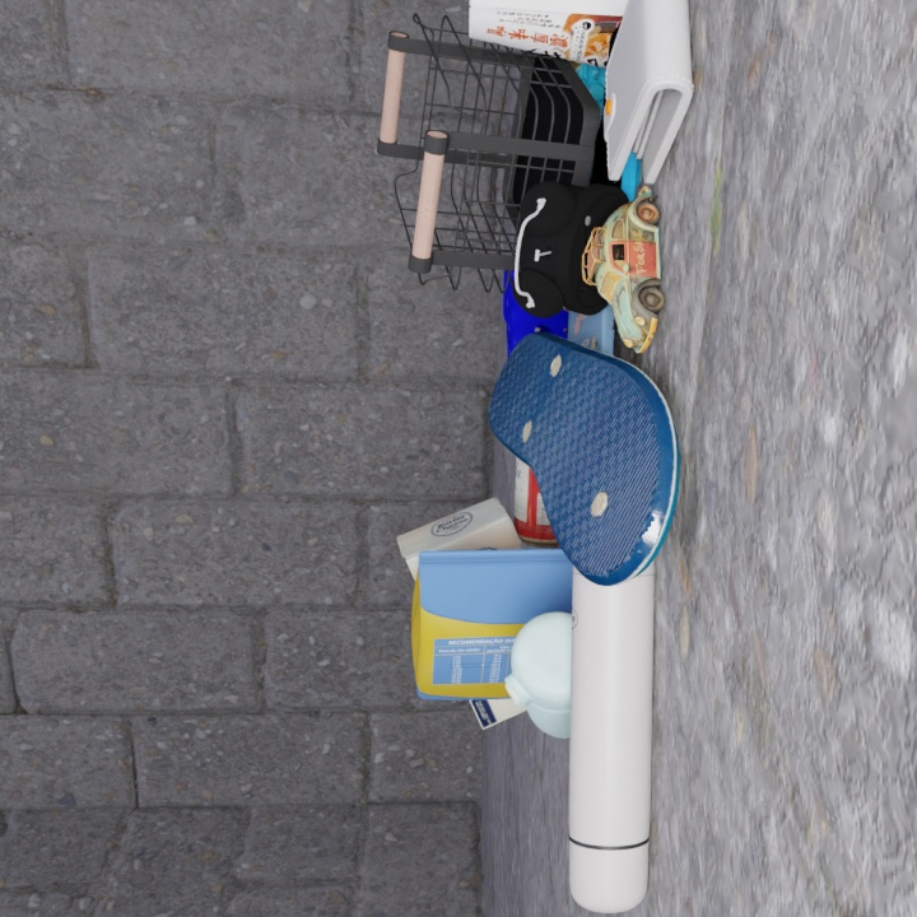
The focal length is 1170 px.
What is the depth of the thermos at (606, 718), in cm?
74.3
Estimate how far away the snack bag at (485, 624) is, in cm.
97.8
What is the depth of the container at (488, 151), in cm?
96.1
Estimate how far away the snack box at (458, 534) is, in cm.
112.5
